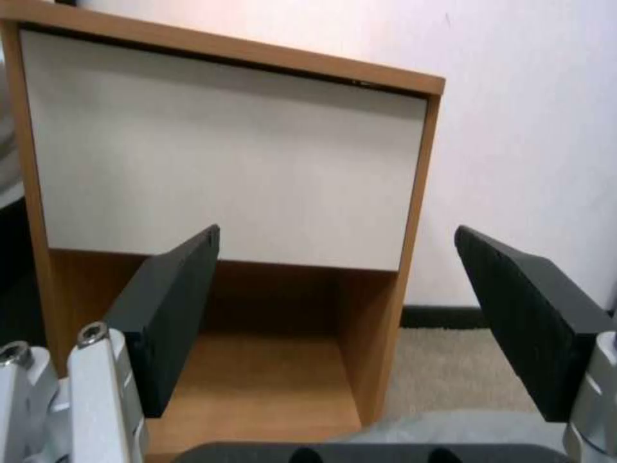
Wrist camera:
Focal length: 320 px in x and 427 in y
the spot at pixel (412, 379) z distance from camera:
679 mm.
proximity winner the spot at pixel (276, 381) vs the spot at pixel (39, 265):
The spot at pixel (39, 265).
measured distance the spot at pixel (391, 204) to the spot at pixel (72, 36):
316 mm.
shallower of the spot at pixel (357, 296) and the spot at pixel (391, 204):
The spot at pixel (391, 204).
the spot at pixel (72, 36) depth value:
264 mm.
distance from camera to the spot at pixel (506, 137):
675 mm.
